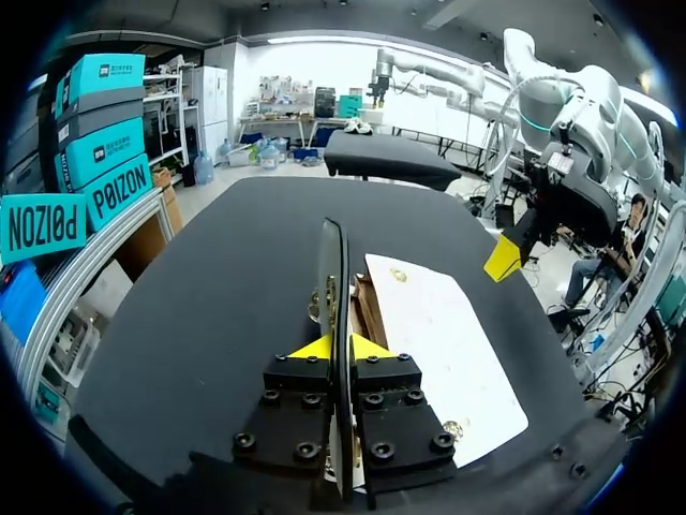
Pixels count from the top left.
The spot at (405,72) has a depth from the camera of 93.6 cm.
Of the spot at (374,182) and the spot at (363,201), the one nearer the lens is the spot at (363,201).
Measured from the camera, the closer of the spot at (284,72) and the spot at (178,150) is the spot at (178,150).
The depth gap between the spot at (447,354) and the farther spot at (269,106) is 378.2 cm.
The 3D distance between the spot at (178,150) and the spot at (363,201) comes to 360.8 cm.
